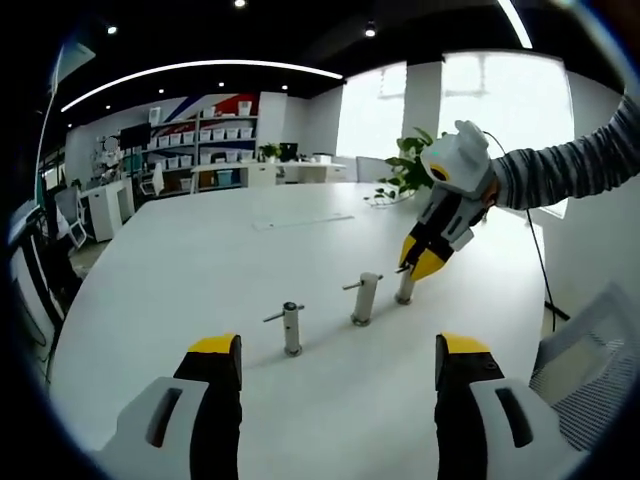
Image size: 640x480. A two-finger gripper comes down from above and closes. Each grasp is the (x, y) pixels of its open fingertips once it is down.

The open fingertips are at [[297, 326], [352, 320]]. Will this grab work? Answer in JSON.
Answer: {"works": false, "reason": "finger_hits_object"}

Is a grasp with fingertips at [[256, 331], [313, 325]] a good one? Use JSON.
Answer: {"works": true}

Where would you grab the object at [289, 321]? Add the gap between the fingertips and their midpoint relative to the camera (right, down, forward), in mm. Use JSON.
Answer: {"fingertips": [[280, 311], [296, 355]], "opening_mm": 59, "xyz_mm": [-43, 80, 182]}

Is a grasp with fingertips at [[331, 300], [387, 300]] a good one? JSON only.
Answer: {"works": true}

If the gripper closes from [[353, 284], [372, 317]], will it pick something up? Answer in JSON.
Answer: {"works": true}

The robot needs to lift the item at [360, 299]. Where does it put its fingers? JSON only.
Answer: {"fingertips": [[350, 283], [375, 317]]}

